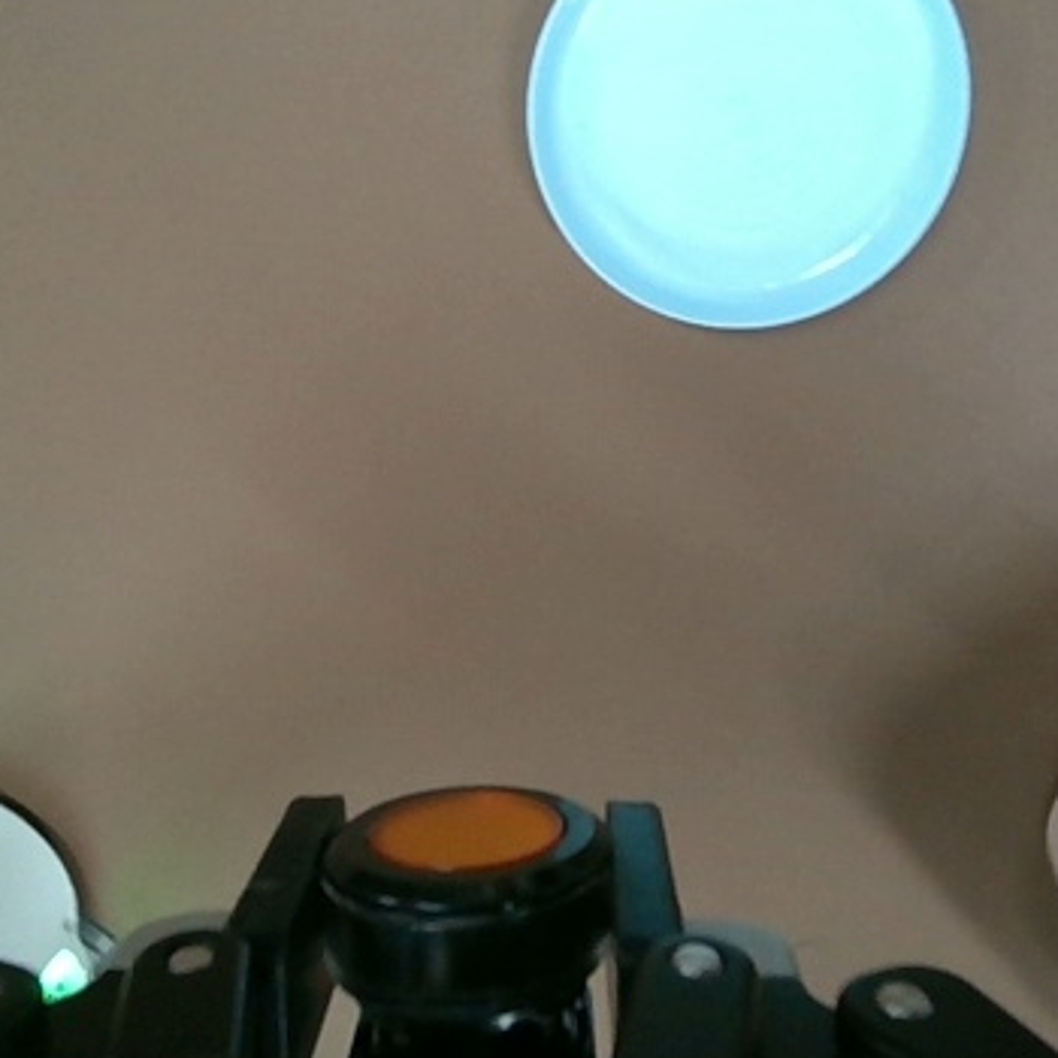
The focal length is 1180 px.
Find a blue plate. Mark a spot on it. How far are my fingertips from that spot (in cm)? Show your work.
Where the fingertips would meet: pixel (471, 906), depth ~ 16.4 cm
Blue plate: pixel (754, 74), depth ~ 50.7 cm
Forward = object depth - fingertip depth = 50.7 - 16.4 = 34.3 cm
Right of the fingertips ~ 10.1 cm
Down from the fingertips ~ -23.1 cm
Distance = sqrt(forward**2 + right**2 + down**2) = sqrt(34.3**2 + 10.1**2 + (-23.1)**2) = 42.6 cm
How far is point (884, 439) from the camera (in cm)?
55.8
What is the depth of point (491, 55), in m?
0.520
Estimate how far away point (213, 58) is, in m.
0.533
